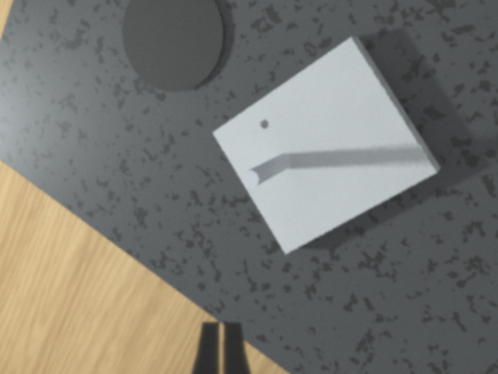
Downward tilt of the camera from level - 63°
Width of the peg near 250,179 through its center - 11 mm
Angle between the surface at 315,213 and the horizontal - 0°
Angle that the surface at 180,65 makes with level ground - 0°
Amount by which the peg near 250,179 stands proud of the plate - 59 mm
